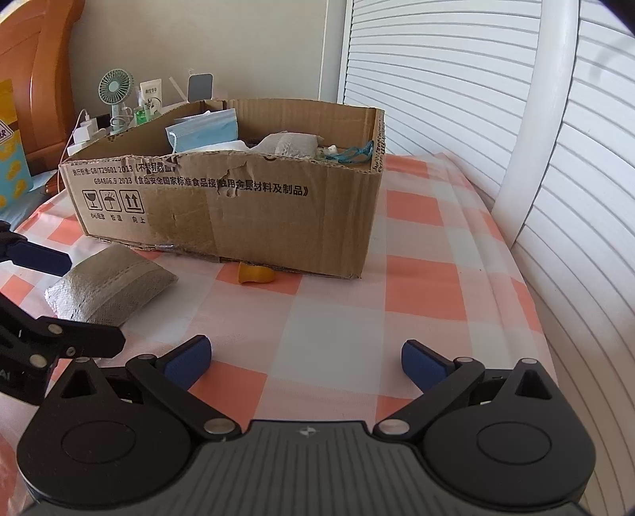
Q: What is the direct line distance between the box at column 277, row 222 and the fan at column 115, row 91? In centimeters, please.
A: 76.2cm
Q: What is the distance between the camera and the box at column 277, row 222? In centimeters, please.
A: 16.8cm
Q: Could you check which is nearer to the camera, the fan at column 115, row 91 or point column 473, row 376?
A: point column 473, row 376
Q: From the camera, how far is point column 116, row 453? In centimeters, please.
A: 4.2cm
Q: Straight-line distance, point column 473, row 376 to point column 96, row 457? In centimeters, please.
A: 10.6cm
Q: Please tell me the depth of point column 170, row 71 as seen from the camera. In centimeters, please.
A: 69.3cm
